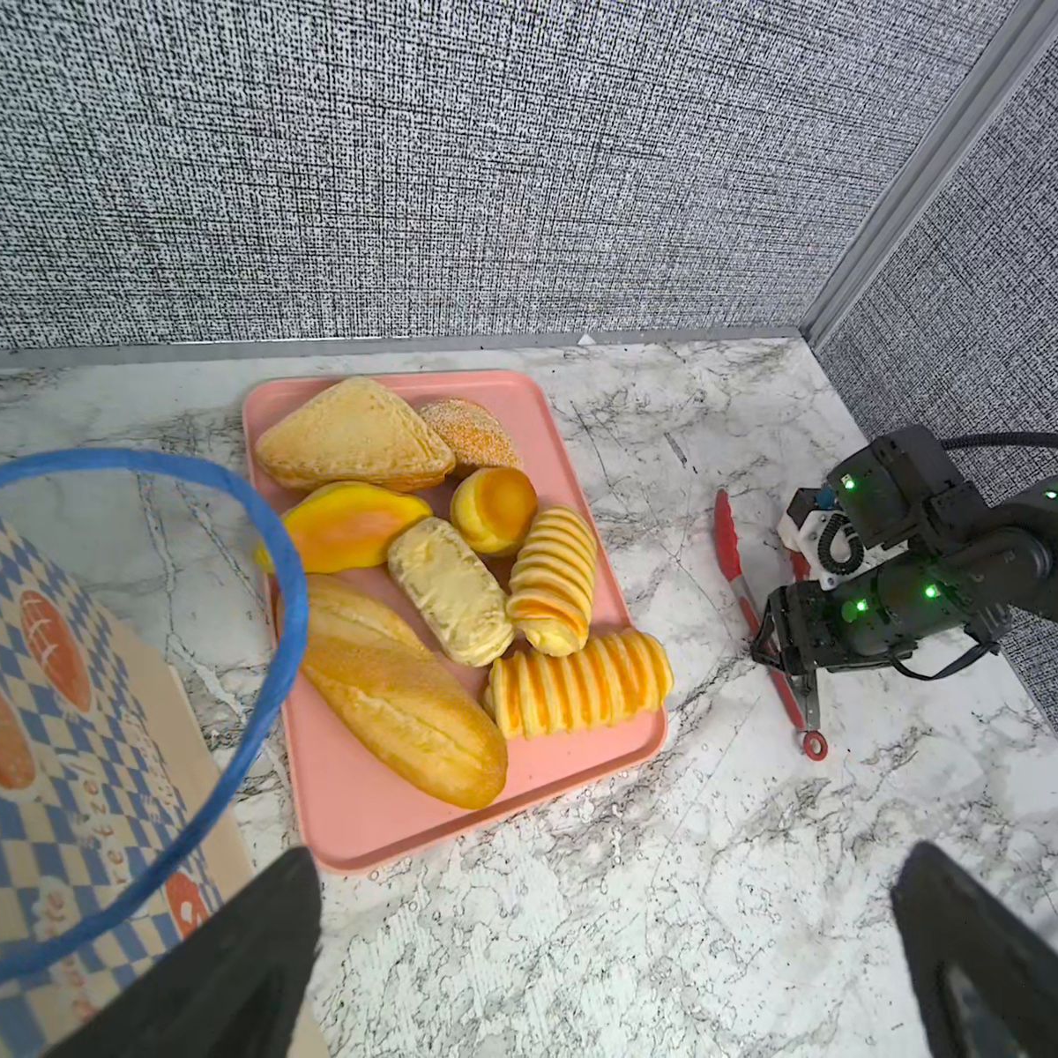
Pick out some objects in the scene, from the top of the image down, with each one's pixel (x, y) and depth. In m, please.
1. yellow glazed bread: [358, 429]; 0.451 m
2. yellow glazed bread: [477, 439]; 0.488 m
3. yellow glazed bread: [494, 510]; 0.447 m
4. yellow glazed bread: [552, 580]; 0.416 m
5. yellow glazed bread: [459, 599]; 0.411 m
6. yellow glazed bread: [369, 667]; 0.374 m
7. yellow glazed bread: [617, 677]; 0.436 m
8. pink tray: [355, 814]; 0.378 m

